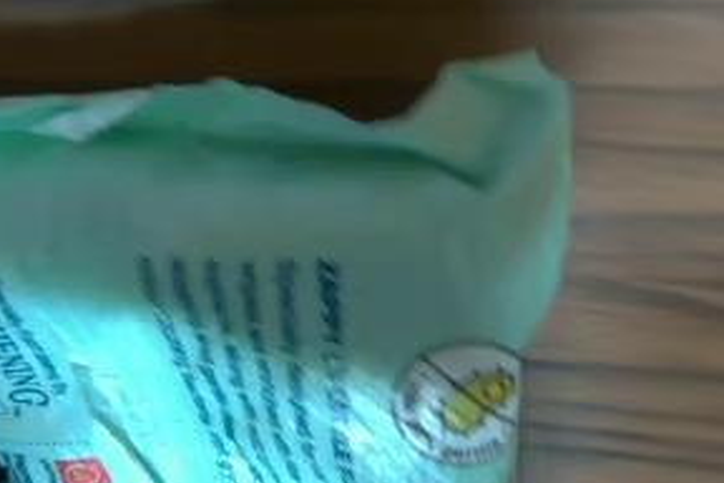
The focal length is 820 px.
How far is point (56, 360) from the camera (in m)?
0.082
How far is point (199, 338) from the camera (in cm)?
7.9
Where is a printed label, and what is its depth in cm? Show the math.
Location: (456, 401)
Opposite edges: (395, 403), (516, 403)
Size in pixels = 516 − 395 = 121 px
Actual size ≈ 1.2 cm
Depth = focal length × actual size ÷ size in pixels = 820 × 1.2 ÷ 121 = 8.1 cm
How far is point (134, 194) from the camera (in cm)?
7.3
